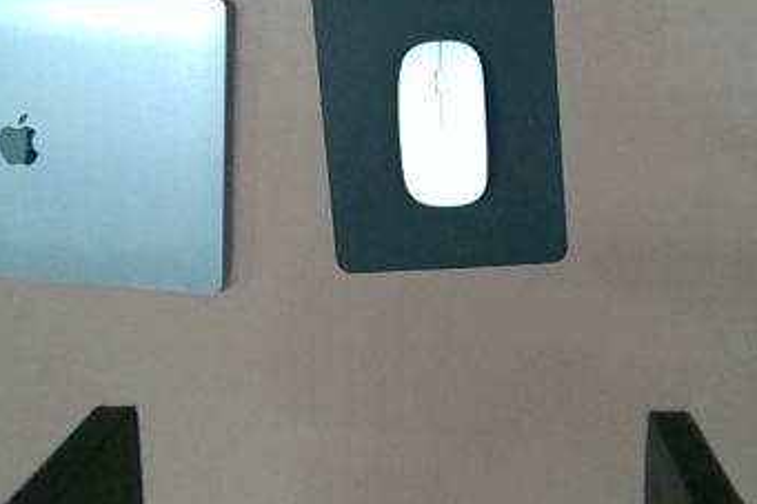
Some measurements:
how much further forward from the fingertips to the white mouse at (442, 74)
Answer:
41.8 cm
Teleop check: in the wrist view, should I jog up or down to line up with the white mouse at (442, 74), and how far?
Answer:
6.3 cm up
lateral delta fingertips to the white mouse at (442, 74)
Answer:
0.7 cm right
